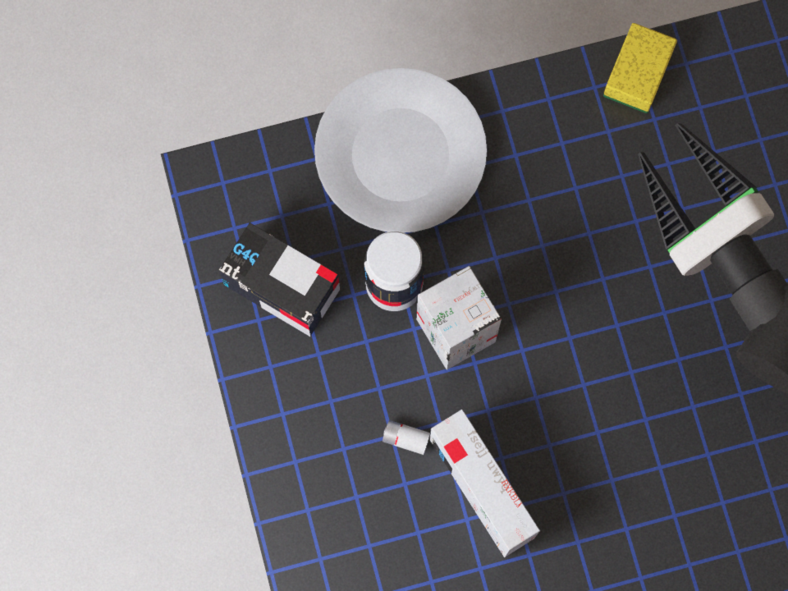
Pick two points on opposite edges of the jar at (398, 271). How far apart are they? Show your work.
Actual size ≈ 6.4 cm
Edges: (365, 271), (423, 271)
Apparent size = 423 - 365 = 58 px
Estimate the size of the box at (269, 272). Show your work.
Actual size ≈ 12.8 cm
Edges: (231, 250), (327, 307)
Apparent size = sqrt((327 - 231)^2 + (307 - 250)^2) = 112 px
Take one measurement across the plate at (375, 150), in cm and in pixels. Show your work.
Actual size ≈ 20.3 cm
Edges: (314, 150), (486, 150)
Apparent size = 486 - 314 = 172 px
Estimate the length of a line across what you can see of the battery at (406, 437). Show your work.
Actual size ≈ 5.1 cm
Edges: (384, 430), (427, 444)
Apparent size = sqrt((427 - 384)^2 + (444 - 430)^2) = 45 px
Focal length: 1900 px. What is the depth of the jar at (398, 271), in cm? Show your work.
Distance = focal length * actual size / apparent size = 1900 * 6.4 / 58 = 209.7 cm
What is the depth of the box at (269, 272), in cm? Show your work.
Distance = focal length * actual size / apparent size = 1900 * 12.8 / 112 = 217.1 cm
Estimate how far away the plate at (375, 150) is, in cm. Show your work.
Distance = focal length * actual size / apparent size = 1900 * 20.3 / 172 = 224.2 cm
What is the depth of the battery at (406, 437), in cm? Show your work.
Distance = focal length * actual size / apparent size = 1900 * 5.1 / 45 = 215.3 cm
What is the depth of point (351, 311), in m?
2.222
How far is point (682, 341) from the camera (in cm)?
221.3
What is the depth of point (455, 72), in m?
3.023
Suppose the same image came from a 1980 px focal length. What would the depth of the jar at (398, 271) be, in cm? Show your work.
Distance = focal length * actual size / apparent size = 1980 * 6.4 / 58 = 218.5 cm
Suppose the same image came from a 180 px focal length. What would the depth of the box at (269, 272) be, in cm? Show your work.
Distance = focal length * actual size / apparent size = 180 * 12.8 / 112 = 20.6 cm
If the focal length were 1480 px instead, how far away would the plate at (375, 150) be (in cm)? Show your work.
Distance = focal length * actual size / apparent size = 1480 * 20.3 / 172 = 174.7 cm
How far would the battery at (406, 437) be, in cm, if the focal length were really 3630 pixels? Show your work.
Distance = focal length * actual size / apparent size = 3630 * 5.1 / 45 = 411.4 cm
